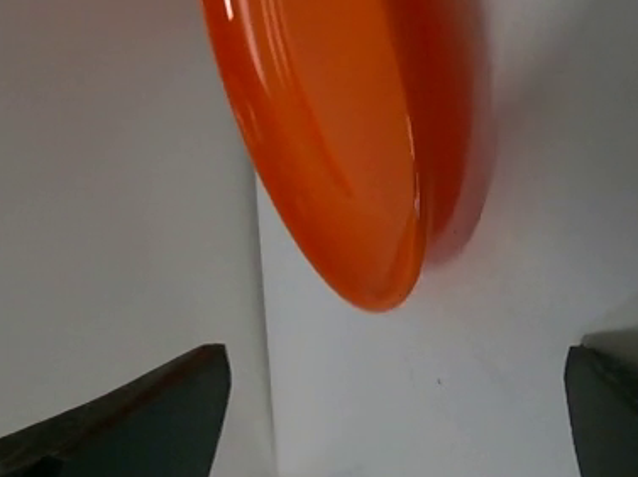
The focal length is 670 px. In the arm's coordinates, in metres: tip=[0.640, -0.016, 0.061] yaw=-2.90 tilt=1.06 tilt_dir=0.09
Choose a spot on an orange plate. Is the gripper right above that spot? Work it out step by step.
Orange plate: pixel (322, 95)
Where the gripper would land: (521, 307)
Error right in the image: about -0.095 m
Error up in the image: about 0.016 m
Image right, in the arm's axes = (cos(yaw), sin(yaw)) = (cos(-2.90), sin(-2.90)) = (-0.971, -0.239)
Image up, in the arm's axes = (-sin(yaw), cos(yaw)) = (0.239, -0.971)
Move = error right * image right + error up * image up = -0.095 * (-0.971, -0.239) + 0.016 * (0.239, -0.971) = (0.096, 0.007) m
New position = tip + move = (0.640, -0.016) + (0.096, 0.007) = (0.736, -0.009) m
Length of the move = sqrt(0.096^2 + 0.007^2) = 0.096 m
Lined up (within 0.02 m)? 0.096 >= 0.02, so no
